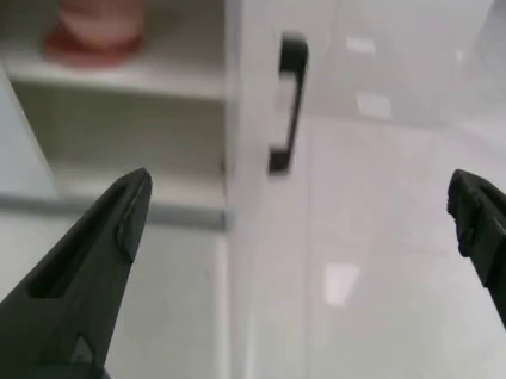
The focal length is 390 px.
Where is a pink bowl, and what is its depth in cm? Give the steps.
Location: (100, 10)
Opposite edges: (60, 17), (143, 17)
Size in pixels = 143 − 60 = 83 px
Physical size ≈ 13.2 cm
Depth = focal length × physical size / size in pixels = 390 × 13.2 / 83 = 62.0 cm
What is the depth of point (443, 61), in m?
1.167
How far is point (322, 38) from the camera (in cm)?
112.1
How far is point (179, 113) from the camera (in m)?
0.979
